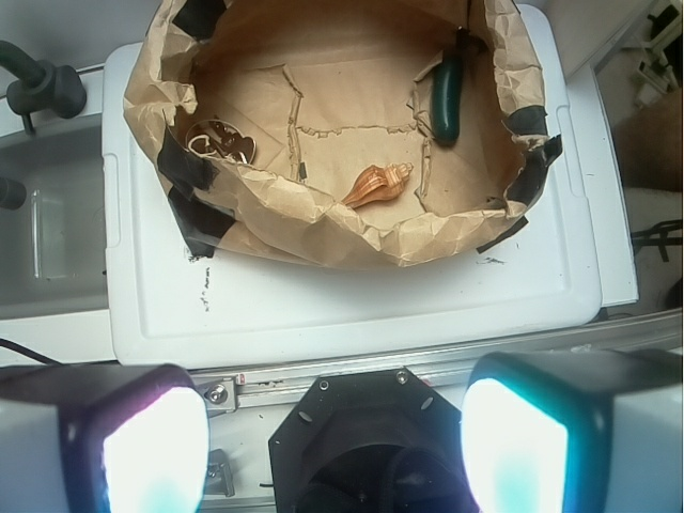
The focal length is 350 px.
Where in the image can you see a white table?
(353, 299)

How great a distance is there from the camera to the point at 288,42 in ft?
0.98

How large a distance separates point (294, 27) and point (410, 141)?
139mm

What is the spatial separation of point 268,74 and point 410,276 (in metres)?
0.21

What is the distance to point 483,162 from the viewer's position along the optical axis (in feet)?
0.91

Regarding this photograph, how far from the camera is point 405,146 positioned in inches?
11.51

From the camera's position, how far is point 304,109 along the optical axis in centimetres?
29.9

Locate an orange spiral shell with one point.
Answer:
[379,184]

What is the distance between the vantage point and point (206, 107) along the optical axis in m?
0.30

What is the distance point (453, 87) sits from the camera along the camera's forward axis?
0.28 metres

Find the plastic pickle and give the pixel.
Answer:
(446, 97)

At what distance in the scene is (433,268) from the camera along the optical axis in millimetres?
288

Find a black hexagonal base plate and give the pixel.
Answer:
[353, 417]

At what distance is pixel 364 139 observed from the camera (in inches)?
11.60

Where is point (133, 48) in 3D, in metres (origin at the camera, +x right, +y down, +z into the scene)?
(-0.176, -0.196, 0.306)

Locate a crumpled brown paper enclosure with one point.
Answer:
[321,229]

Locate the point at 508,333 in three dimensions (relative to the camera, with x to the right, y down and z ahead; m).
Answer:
(0.150, 0.059, 0.283)
